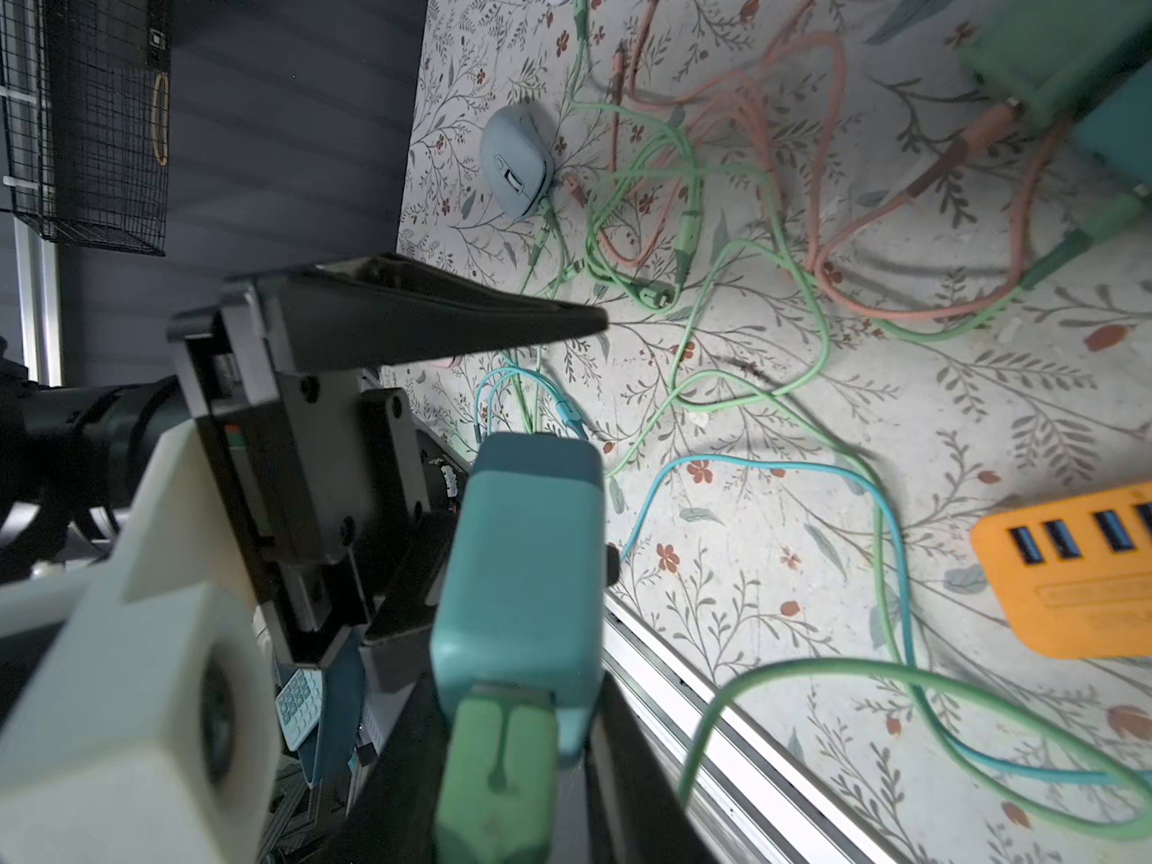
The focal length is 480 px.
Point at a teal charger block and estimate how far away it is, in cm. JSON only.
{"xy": [484, 646], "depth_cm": 7.3}
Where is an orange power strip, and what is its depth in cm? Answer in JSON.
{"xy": [1094, 568], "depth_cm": 16.6}
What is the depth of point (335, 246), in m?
0.684
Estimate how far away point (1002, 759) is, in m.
0.204
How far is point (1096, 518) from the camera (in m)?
0.165
